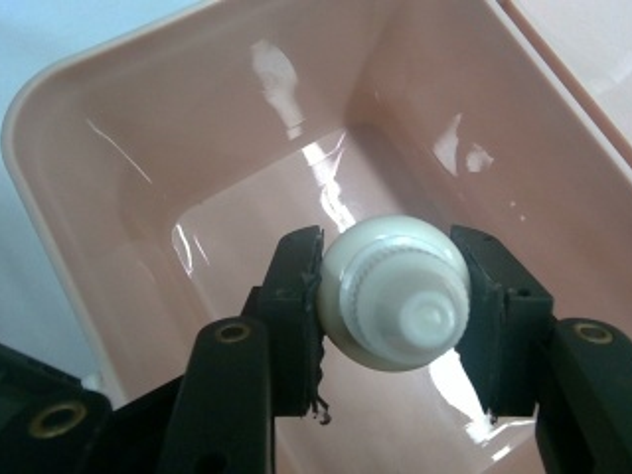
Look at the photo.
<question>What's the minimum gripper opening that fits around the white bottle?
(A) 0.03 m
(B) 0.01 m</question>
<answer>A</answer>
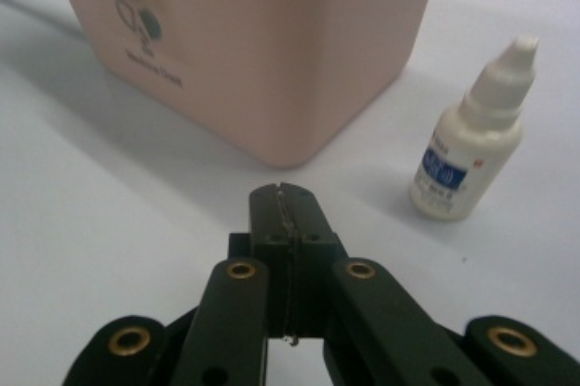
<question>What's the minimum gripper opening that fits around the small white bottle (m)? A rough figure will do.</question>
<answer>0.03 m</answer>
